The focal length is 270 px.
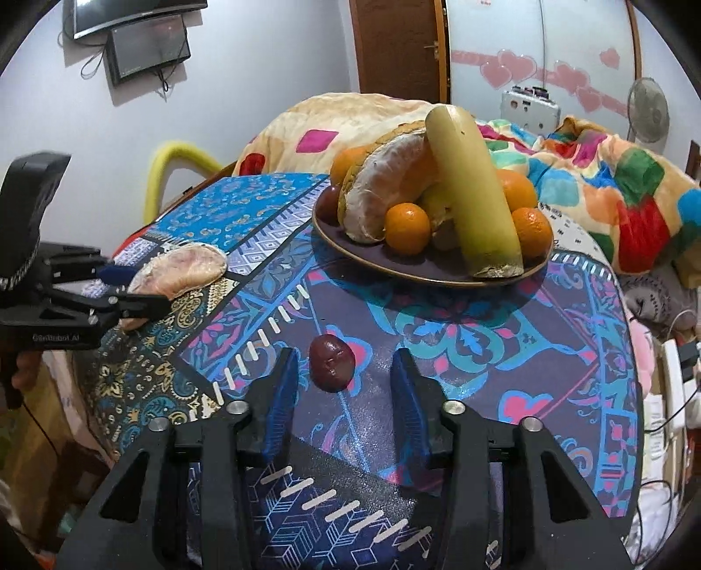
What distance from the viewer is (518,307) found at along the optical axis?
0.462 feet

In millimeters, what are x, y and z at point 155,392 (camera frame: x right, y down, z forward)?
(-107, 58, 120)

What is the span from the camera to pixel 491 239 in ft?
0.402

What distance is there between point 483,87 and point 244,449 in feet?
7.015

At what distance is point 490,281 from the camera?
0.422ft

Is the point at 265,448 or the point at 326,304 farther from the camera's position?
the point at 326,304

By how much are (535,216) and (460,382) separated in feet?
0.359

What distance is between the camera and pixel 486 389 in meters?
0.110

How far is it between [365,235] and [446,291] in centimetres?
6.4

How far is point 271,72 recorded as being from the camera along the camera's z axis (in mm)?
1322

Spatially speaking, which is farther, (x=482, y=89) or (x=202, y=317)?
(x=482, y=89)

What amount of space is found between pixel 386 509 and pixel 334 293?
0.401 ft

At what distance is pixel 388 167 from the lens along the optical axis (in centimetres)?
16.1

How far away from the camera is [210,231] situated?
0.831 feet

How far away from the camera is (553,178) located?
0.366 metres

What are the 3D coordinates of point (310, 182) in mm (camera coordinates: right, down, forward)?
(-39, -133, 313)

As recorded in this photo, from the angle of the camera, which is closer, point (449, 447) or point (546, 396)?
point (449, 447)

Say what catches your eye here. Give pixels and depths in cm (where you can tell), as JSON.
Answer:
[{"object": "small dark red fruit", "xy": [331, 360], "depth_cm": 11.8}, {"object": "long yellow-green fruit", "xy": [473, 192], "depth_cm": 12.8}, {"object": "brown plate", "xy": [394, 265]}]
